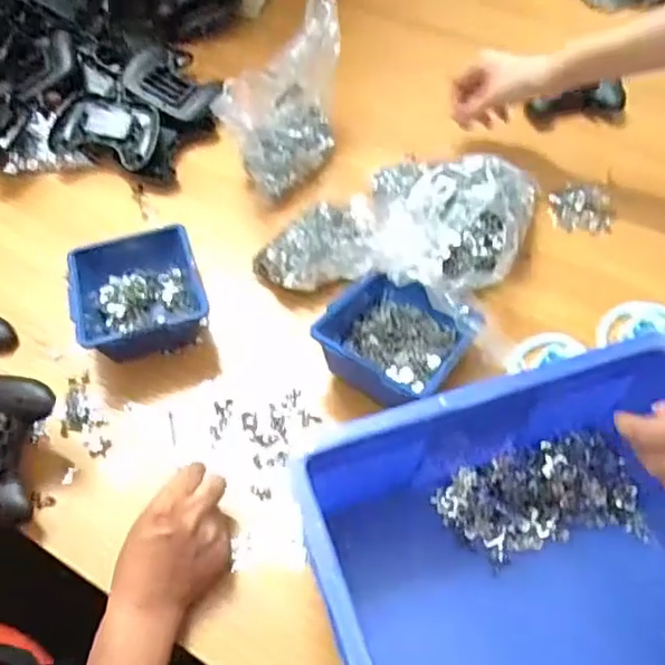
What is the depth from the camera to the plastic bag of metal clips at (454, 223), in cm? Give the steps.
Opposite edges: (372, 205), (535, 205)
Physical span parallel to the image plane ≈ 17.1 cm
Span in the image = 535 − 372 = 163 px
Focal length ≈ 670 px
Depth = focal length × physical span ÷ span in the image = 670 × 17.1 ÷ 163 = 70.3 cm
